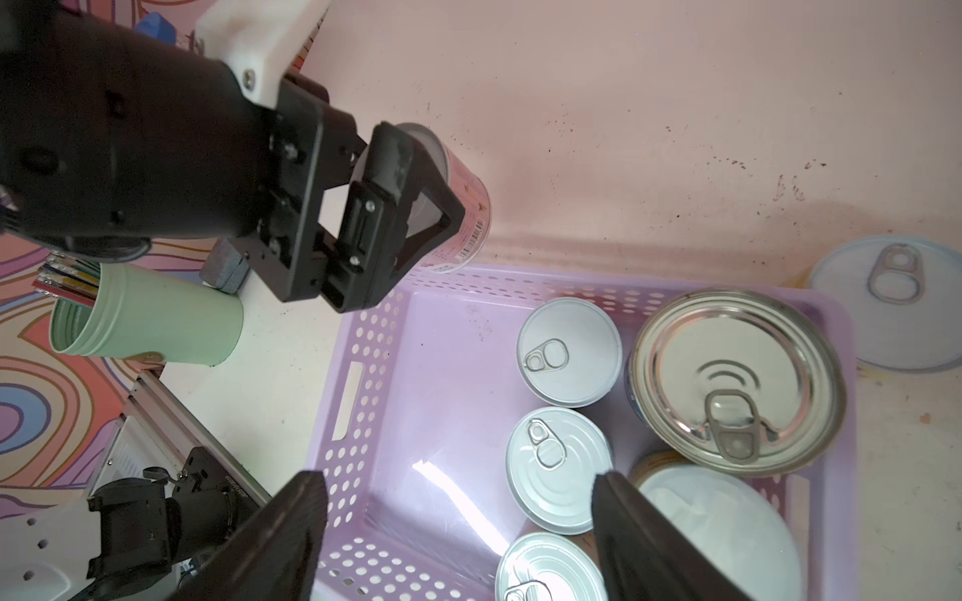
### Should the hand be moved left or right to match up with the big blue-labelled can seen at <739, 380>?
Confirmed: right.

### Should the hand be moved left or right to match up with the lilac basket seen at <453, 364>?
Confirmed: left.

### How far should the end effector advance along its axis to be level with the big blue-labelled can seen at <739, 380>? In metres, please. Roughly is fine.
Roughly 0.07 metres.

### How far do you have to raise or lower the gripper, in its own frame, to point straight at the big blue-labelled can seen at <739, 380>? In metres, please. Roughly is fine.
It's 0.02 metres down in the gripper's frame.

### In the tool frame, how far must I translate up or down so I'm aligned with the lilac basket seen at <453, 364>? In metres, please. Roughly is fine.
It's 0.12 metres down.

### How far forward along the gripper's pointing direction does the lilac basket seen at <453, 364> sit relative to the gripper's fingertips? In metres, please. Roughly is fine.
Roughly 0.22 metres.

